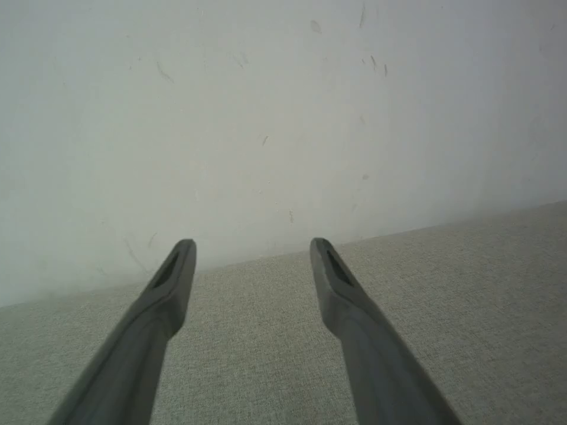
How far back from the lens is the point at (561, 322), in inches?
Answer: around 8.2 in
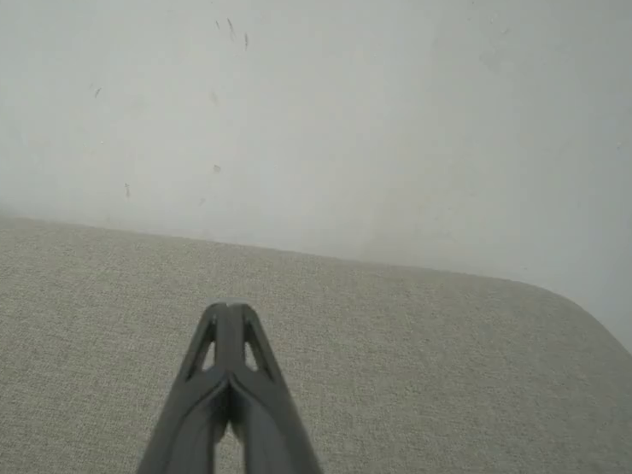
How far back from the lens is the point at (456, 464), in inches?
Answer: around 10.5 in
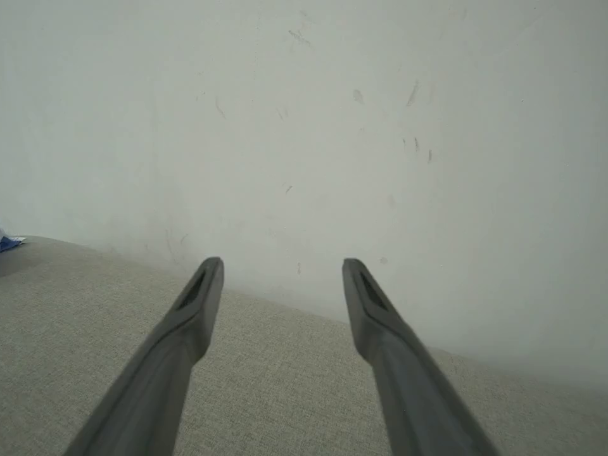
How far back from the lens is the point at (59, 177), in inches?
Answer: around 24.8 in
